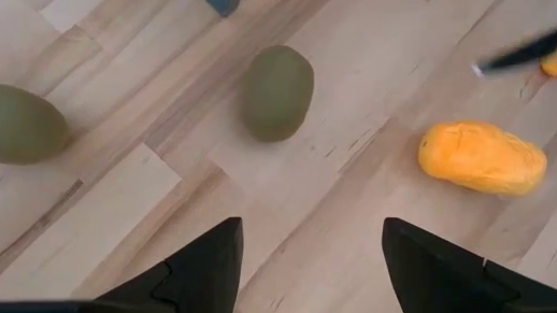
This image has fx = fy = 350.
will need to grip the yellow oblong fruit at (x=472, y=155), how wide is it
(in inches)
2.1 in

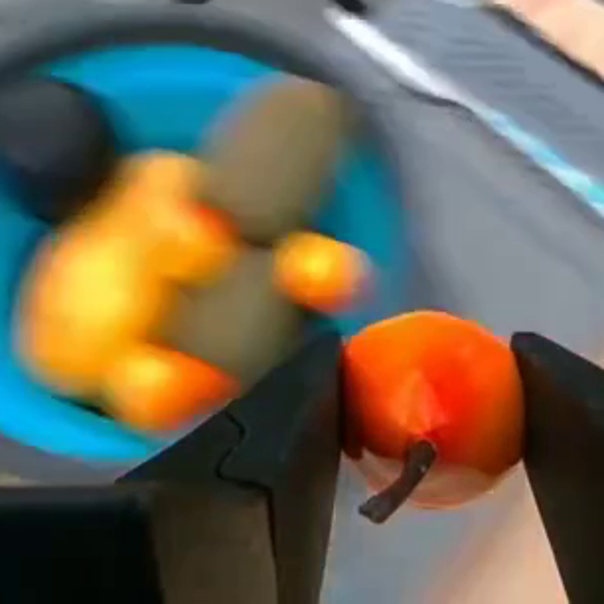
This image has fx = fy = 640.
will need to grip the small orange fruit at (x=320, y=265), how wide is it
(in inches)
1.4 in

